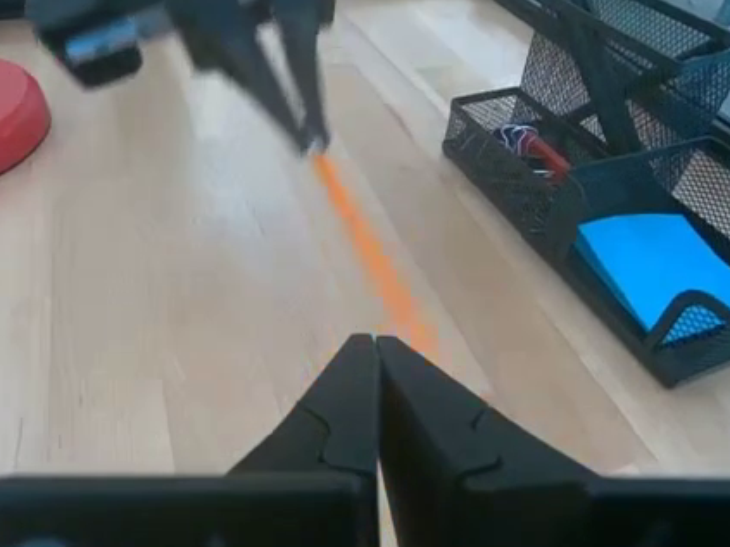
### is the camera less than 20 cm away from the organizer at (639, 225)
True or false?
False.

### Can you tell me whether the spot at pixel (530, 418) or the spot at pixel (565, 7) is closer to the camera?
The spot at pixel (530, 418), I think.

### For this image, determine the depth of the spot at pixel (161, 385). A rough figure will do.
The camera is 24 cm from the spot at pixel (161, 385).

### Between the spot at pixel (142, 99) and the spot at pixel (461, 342), what's closest to the camera?
Pretty sure it's the spot at pixel (461, 342).

### The spot at pixel (560, 294) is further than the spot at pixel (180, 370) by how much? A rough figure will do.
Around 5 cm, I think.

### Work out how far the spot at pixel (180, 370) is from the organizer at (639, 225). A rough figure will do.
About 26 cm.

